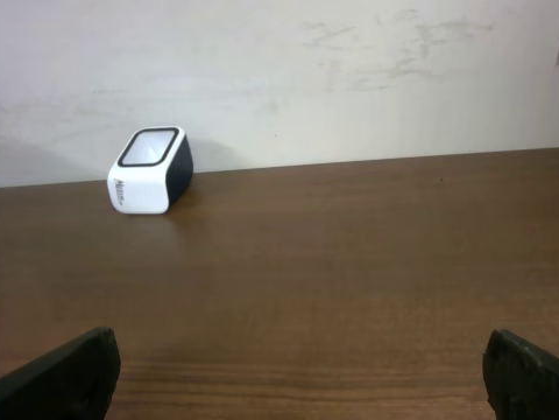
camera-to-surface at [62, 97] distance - 61.8 cm
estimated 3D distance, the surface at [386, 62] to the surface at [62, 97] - 50.9 cm
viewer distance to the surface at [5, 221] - 58.7 cm
